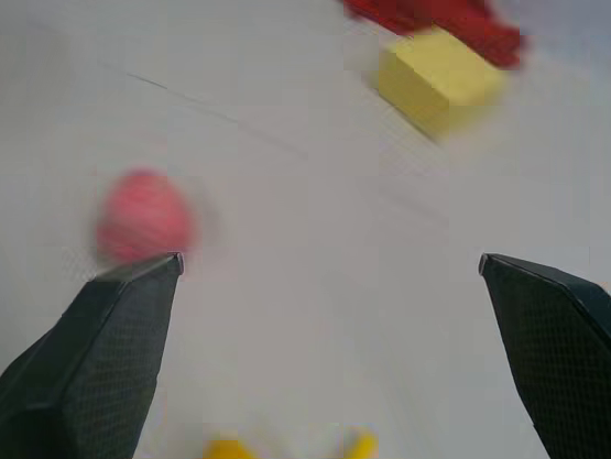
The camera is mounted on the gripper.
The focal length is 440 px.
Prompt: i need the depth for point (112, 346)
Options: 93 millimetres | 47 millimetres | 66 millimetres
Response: 66 millimetres

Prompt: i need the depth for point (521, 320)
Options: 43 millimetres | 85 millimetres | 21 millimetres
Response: 85 millimetres

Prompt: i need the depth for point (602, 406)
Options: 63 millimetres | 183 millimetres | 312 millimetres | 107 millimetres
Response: 63 millimetres

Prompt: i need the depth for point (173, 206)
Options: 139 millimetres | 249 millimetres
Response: 249 millimetres

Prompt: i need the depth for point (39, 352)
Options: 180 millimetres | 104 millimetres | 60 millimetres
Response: 60 millimetres

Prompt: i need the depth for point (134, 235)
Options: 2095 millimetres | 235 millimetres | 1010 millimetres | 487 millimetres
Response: 235 millimetres

